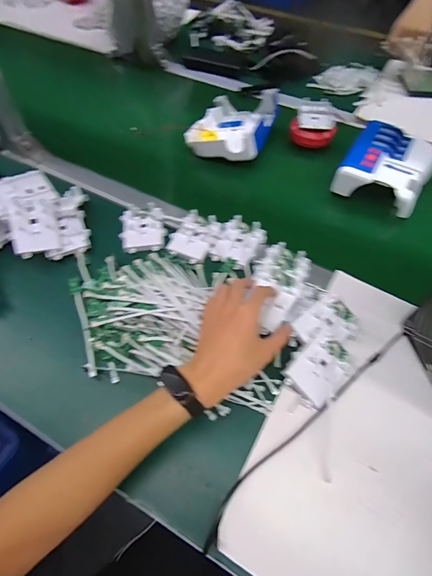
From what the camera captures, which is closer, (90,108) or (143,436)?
(143,436)

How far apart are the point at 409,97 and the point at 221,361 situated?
0.787 meters

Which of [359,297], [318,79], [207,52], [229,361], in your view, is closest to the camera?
[229,361]

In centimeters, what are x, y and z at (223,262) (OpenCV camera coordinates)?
(1.1, -4.0, 51.2)

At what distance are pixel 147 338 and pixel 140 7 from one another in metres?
0.784

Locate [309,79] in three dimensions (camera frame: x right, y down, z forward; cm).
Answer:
(22.4, -50.1, 80.3)

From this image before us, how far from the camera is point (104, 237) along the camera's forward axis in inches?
20.93

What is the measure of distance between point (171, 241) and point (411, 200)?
1.289ft

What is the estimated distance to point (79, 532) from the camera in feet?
1.691

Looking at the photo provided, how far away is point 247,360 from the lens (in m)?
0.366

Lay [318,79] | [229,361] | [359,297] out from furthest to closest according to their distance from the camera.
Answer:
1. [318,79]
2. [359,297]
3. [229,361]

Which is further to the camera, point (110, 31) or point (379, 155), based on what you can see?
point (110, 31)

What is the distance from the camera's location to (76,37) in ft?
3.300

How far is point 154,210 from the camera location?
56.0 cm

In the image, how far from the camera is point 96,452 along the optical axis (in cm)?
30.8

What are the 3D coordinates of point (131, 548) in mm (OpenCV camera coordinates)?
(-130, 402, 516)

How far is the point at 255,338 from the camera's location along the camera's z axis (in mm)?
372

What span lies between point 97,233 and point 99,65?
669 mm

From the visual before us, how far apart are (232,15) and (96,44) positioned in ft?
1.394

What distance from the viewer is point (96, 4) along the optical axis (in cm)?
106.1

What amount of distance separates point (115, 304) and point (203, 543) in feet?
0.968

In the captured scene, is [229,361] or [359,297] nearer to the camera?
[229,361]

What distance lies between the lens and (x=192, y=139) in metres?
0.641
